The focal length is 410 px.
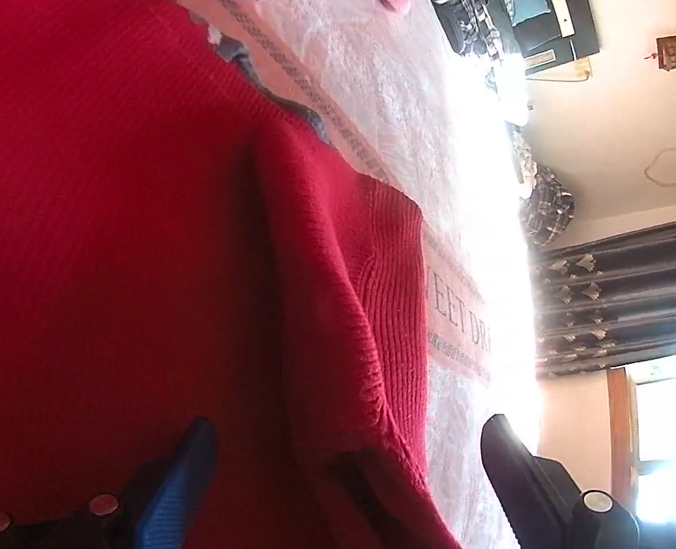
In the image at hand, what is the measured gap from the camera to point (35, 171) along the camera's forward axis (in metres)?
0.094

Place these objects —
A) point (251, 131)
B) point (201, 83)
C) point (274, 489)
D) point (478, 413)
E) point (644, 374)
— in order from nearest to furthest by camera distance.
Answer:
1. point (274, 489)
2. point (201, 83)
3. point (251, 131)
4. point (478, 413)
5. point (644, 374)

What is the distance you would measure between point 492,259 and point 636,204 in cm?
252.3

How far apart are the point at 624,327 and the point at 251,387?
8.925ft

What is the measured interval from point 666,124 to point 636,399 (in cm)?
171.2

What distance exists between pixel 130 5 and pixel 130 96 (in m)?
0.052

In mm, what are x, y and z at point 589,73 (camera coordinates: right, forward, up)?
(1199, 1541, 1003)

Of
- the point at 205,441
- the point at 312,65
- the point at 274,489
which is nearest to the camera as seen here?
the point at 205,441

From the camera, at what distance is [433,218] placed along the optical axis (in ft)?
1.451

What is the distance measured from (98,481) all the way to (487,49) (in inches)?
51.81

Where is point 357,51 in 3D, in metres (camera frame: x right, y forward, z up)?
(0.017, 0.353, 0.215)

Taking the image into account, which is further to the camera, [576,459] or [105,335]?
[576,459]

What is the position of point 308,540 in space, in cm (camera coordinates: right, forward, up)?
(-1.2, 13.8, -10.5)

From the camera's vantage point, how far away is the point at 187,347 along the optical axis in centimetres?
12.9

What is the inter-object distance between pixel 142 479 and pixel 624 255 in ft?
9.813

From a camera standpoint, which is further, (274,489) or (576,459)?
(576,459)

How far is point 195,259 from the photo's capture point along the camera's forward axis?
5.54 inches

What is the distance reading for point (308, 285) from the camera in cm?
13.9

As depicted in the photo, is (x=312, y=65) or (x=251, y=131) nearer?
(x=251, y=131)

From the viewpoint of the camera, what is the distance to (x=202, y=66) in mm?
162

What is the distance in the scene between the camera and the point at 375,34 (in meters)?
0.415

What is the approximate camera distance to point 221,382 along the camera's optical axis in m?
0.137

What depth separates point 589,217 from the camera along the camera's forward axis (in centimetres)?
255.3
